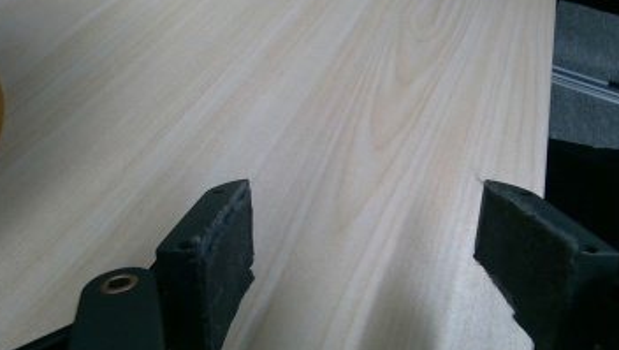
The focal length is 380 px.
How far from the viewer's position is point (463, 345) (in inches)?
4.48

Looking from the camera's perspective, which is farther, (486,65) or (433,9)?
(433,9)

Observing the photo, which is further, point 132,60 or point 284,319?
point 132,60

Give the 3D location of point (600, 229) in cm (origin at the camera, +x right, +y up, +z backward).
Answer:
(19.5, -3.6, -24.1)

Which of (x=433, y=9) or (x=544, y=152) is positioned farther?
(x=433, y=9)

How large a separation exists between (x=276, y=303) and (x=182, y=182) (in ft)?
0.19

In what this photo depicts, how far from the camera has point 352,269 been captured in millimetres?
127

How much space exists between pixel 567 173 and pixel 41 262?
1.019 feet

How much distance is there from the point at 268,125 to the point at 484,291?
0.10 m

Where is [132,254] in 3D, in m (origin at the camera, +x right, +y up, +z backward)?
(-0.058, -0.026, -0.128)

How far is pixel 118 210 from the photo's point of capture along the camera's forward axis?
0.450ft

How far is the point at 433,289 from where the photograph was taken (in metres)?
0.12

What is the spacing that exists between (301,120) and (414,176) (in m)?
0.05

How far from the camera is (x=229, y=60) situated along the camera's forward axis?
7.32 inches

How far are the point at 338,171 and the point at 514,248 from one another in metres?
0.08

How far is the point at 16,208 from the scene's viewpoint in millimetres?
136

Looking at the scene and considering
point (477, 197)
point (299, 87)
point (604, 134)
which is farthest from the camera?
point (604, 134)

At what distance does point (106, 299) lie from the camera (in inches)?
2.47

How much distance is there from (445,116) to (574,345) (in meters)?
0.12

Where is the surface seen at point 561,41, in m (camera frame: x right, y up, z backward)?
(0.888, 0.471, -1.291)

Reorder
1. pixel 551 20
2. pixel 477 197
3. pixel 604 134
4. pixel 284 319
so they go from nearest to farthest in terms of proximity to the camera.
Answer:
1. pixel 284 319
2. pixel 477 197
3. pixel 551 20
4. pixel 604 134

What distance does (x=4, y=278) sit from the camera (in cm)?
12.2

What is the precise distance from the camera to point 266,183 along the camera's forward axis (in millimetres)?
146
